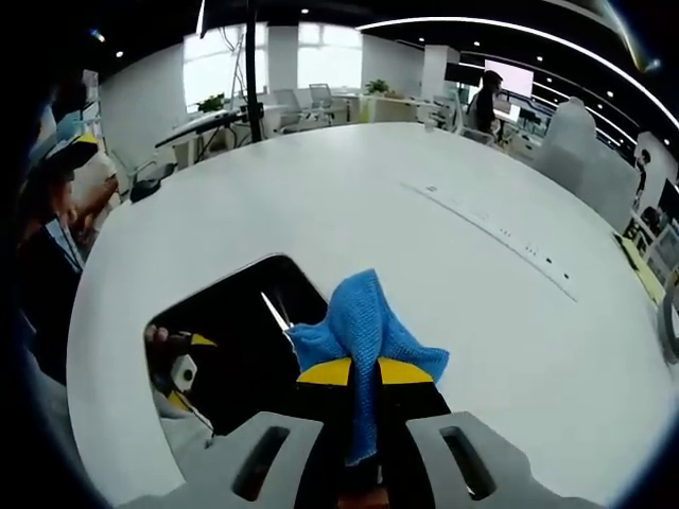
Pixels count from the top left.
How far is pixel [221, 247] away from pixel [385, 188]? (in cm)
23.0 cm.
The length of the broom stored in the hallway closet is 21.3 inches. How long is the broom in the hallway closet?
21.3 inches
Report the depth value at the point at [366, 329]. (in cm)
11.6 cm.
What's the as-the-crow-flies distance from pixel [359, 115] to pixel [474, 160]? (in cm)
373.5 cm.
I'm wondering how far pixel [321, 300] is from the point at [366, 329]. (in cm)
5.4 cm.
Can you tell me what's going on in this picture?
A gripper with yellow-tipped jaws holds a blue cloth over a white table beside a dark, shiny, reflective panel, with an office and a few people in the background.
